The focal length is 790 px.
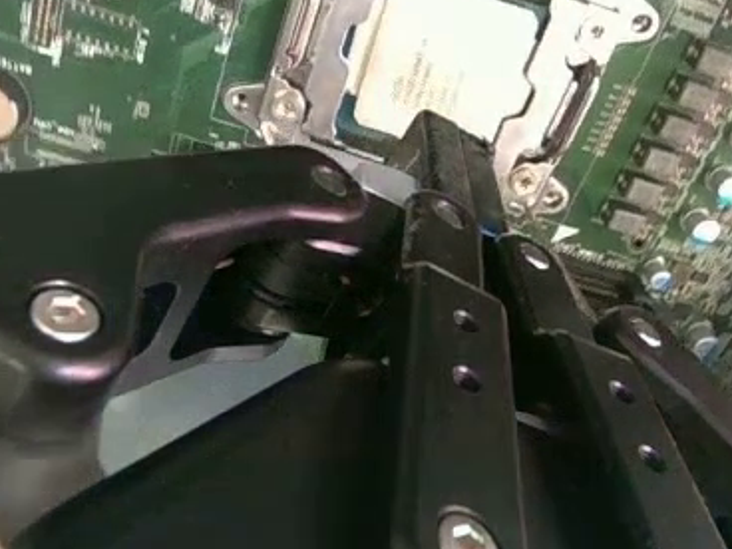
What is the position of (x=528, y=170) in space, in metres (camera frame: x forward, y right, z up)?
(0.222, 0.046, 0.030)

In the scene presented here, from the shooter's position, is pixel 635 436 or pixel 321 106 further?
pixel 321 106

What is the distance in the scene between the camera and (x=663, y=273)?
239mm

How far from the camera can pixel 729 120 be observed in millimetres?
219

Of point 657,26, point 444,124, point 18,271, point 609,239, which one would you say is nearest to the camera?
point 18,271

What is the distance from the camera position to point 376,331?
0.332 feet

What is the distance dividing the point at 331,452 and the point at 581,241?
18.2cm

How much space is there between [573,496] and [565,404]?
12 millimetres

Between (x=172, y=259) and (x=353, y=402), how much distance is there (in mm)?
26

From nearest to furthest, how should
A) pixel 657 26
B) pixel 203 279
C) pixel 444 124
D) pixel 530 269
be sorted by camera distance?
pixel 203 279 → pixel 530 269 → pixel 444 124 → pixel 657 26

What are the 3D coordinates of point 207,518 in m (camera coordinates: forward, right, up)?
(0.065, -0.013, -0.019)

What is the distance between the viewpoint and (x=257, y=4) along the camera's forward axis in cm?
20.2

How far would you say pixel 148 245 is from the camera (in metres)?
0.084

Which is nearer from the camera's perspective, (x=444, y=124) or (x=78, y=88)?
(x=444, y=124)

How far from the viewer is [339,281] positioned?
11.2 centimetres

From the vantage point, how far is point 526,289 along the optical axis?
115 millimetres

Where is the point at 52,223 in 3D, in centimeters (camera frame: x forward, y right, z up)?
(7.9, -3.1, 0.5)

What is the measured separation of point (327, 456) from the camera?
3.01 inches

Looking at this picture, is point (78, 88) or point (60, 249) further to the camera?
point (78, 88)

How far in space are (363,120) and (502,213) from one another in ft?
0.272

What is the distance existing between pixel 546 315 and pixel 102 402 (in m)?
0.062

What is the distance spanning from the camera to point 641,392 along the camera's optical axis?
9.6 centimetres
